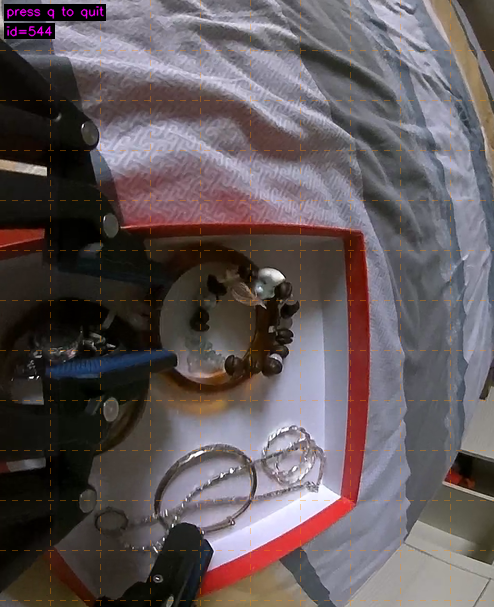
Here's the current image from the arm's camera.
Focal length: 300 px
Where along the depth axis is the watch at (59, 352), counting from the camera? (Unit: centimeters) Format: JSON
{"estimate_cm": 10.9}

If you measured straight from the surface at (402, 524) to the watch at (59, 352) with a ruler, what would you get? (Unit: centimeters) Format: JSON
{"estimate_cm": 53.1}

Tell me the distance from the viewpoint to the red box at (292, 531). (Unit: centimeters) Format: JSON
{"estimate_cm": 17.4}

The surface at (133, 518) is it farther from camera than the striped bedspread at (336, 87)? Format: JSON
{"estimate": false}

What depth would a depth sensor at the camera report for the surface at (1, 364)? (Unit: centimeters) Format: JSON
{"estimate_cm": 9.9}

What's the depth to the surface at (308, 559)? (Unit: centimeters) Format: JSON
{"estimate_cm": 21.6}

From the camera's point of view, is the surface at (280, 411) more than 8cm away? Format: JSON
{"estimate": true}

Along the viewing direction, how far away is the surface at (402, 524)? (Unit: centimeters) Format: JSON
{"estimate_cm": 35.0}

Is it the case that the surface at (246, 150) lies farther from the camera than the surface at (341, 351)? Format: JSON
{"estimate": false}

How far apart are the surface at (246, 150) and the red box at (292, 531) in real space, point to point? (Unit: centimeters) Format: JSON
{"estimate_cm": 25.6}

